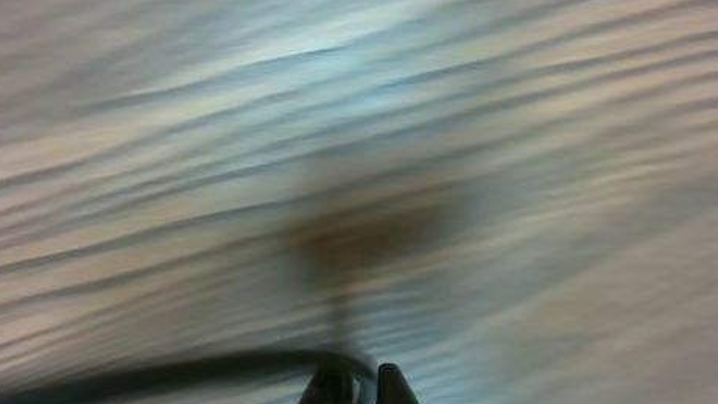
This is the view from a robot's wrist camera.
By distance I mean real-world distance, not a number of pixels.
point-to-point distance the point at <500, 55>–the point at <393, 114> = 33 mm
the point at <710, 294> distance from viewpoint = 142 mm
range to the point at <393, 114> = 136 mm
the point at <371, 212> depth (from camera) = 138 mm
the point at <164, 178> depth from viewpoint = 136 mm
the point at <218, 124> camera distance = 135 mm
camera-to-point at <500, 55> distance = 136 mm
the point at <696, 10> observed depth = 136 mm
